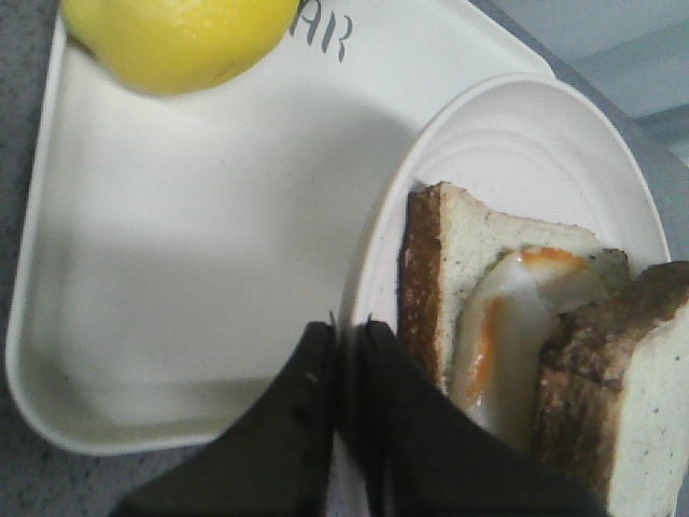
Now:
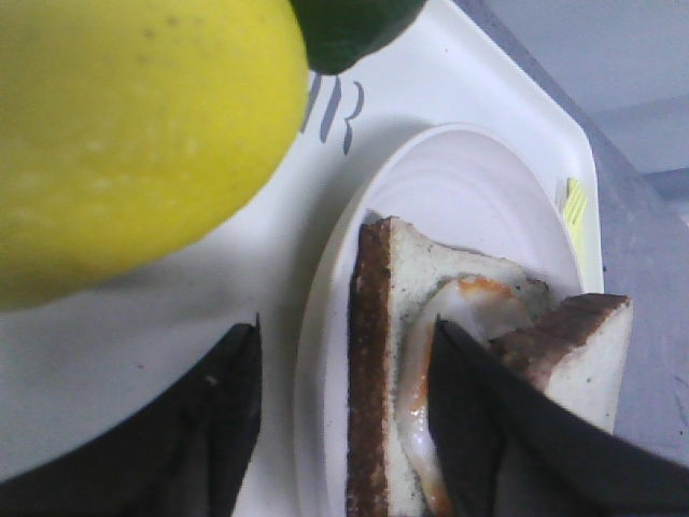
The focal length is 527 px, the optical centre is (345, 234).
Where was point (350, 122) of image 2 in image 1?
[343, 41]
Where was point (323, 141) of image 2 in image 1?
[324, 53]
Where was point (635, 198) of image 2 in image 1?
[620, 133]
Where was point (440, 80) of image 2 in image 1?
[413, 19]
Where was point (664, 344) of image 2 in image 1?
hidden
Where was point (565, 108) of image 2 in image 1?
[537, 51]
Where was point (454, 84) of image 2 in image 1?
[426, 23]
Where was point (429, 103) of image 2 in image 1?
[404, 35]
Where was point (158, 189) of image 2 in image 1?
[228, 19]
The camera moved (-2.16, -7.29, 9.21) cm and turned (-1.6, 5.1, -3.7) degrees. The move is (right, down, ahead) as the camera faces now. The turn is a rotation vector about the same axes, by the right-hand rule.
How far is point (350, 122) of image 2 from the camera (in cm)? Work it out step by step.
In image 1: (343, 41)
Lens distortion: small
With the camera's turn undone = (343, 41) rotated by (1.6, -5.1, 3.7) degrees = (309, 22)
Parallax in y = 22 - 122 = -100 px
Pixels from centre = 22 - 234 = -212 px
Depth = (focal length * move down - pixels from centre * move ahead) / parallax = (527 * (-7.29) - (-212) * 9.21) / (-100) = (-3841.83 - (-1952.52)) / (-100) = -1889.31 / (-100) = 18.9 cm
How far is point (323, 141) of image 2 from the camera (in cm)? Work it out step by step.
In image 1: (324, 53)
Lens distortion: small
With the camera's turn undone = (324, 53) rotated by (1.6, -5.1, 3.7) degrees = (289, 33)
Parallax in y = 33 - 141 = -108 px
Pixels from centre = 33 - 234 = -201 px
Depth = (focal length * move down - pixels from centre * move ahead) / parallax = (527 * (-7.29) - (-201) * 9.21) / (-108) = (-3841.83 - (-1851.21)) / (-108) = -1990.62 / (-108) = 18.4 cm
